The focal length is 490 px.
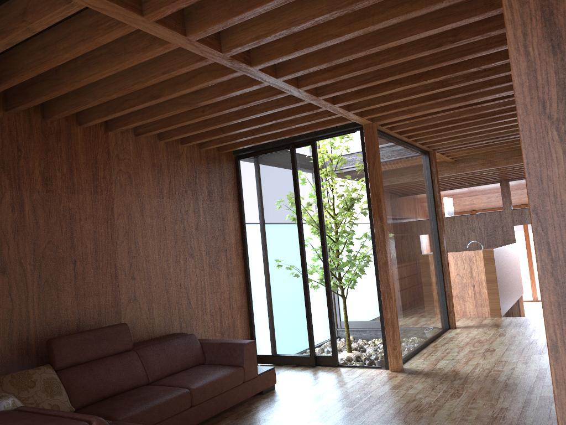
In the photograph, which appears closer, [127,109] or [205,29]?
[205,29]

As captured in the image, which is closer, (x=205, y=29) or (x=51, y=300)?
(x=205, y=29)

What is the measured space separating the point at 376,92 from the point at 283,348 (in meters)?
2.80

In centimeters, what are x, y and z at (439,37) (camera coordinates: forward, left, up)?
(292, -88, 106)

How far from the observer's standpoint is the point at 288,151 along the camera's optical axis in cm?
511

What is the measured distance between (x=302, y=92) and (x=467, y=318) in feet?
15.6

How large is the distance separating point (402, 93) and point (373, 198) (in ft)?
3.50

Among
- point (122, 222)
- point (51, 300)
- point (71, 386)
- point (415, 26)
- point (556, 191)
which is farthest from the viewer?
point (122, 222)

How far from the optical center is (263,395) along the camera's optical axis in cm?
409

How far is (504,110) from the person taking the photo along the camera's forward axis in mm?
4729

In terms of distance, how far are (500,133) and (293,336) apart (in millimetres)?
3380

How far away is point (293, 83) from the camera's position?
3361mm

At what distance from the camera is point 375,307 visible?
679cm

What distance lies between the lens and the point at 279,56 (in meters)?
2.84

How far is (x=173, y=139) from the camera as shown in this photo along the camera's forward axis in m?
4.48

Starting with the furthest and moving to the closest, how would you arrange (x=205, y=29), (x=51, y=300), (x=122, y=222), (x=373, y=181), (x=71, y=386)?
(x=373, y=181)
(x=122, y=222)
(x=51, y=300)
(x=71, y=386)
(x=205, y=29)

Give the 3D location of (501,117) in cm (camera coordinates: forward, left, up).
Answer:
(501, -215, 100)

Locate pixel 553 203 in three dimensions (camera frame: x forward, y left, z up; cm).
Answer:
(46, -25, 1)

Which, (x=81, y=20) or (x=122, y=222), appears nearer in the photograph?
(x=81, y=20)

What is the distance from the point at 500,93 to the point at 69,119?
3.43 m

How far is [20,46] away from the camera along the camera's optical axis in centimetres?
274

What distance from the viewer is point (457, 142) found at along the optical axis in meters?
6.04

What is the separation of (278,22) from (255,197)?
2.94 meters
